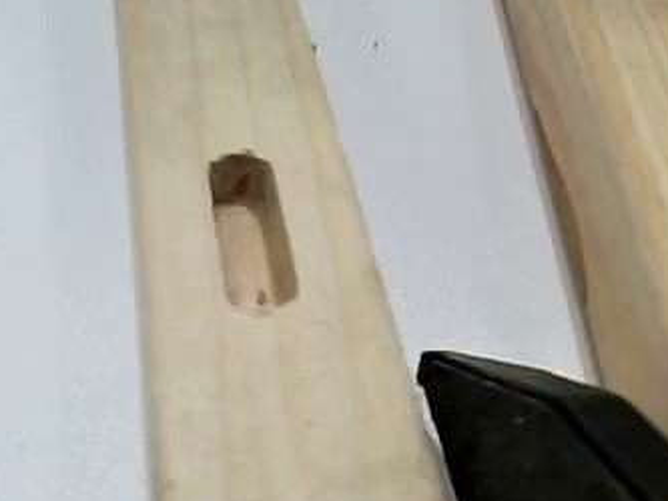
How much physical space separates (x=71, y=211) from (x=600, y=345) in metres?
0.104

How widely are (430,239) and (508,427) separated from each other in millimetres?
60

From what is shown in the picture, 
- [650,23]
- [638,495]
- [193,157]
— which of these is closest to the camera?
[638,495]

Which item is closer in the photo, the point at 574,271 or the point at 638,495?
the point at 638,495

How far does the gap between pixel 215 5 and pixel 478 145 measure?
62 millimetres

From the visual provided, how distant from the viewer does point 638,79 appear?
0.422ft

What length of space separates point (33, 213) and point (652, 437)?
111 mm

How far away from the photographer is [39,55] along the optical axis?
0.471ft

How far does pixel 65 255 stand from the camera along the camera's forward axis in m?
0.117

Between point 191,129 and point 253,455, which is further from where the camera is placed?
point 191,129

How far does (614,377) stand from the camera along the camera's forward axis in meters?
0.114

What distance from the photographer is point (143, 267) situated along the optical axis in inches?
3.62

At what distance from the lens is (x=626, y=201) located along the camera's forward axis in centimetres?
11.5

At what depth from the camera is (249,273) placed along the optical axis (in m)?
0.098

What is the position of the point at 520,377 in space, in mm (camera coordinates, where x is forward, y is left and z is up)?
(77, -22, -15)

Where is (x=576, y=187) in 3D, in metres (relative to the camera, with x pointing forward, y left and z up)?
(0.131, -0.045, 0.011)

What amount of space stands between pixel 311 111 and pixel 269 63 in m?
0.014

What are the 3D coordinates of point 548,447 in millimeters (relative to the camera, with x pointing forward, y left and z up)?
(68, -23, -21)

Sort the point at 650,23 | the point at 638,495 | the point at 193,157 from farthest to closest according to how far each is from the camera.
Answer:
the point at 650,23 → the point at 193,157 → the point at 638,495

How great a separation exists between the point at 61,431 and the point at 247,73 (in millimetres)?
73

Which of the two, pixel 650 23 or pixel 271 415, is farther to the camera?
pixel 650 23

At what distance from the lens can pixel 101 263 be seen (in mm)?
117

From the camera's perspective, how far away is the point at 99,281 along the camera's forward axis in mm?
115
